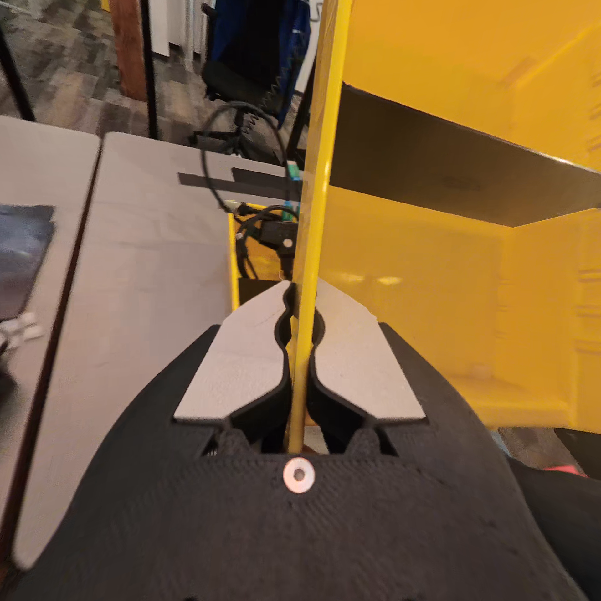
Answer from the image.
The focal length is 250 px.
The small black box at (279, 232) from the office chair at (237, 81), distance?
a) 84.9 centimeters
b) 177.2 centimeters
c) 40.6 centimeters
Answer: b
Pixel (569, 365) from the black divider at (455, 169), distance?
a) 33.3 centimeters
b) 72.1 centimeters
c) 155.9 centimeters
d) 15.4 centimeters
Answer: d
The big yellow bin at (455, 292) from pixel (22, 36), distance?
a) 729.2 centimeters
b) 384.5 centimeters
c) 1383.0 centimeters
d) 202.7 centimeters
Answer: b
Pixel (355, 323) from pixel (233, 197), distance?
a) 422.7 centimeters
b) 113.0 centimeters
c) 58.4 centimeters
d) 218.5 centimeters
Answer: c
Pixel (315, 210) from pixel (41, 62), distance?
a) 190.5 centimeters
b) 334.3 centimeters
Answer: b
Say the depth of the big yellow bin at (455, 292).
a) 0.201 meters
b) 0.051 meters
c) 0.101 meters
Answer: a
